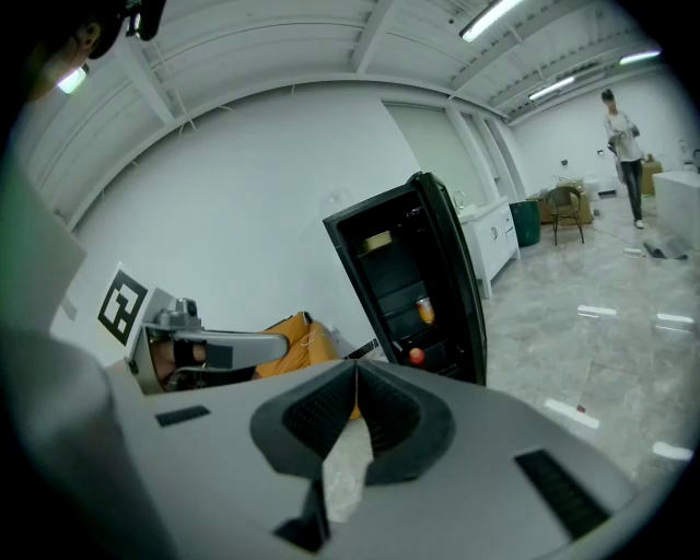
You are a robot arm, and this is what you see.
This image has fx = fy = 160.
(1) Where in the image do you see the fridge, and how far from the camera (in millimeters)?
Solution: [410, 275], 878 millimetres
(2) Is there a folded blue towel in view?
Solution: No
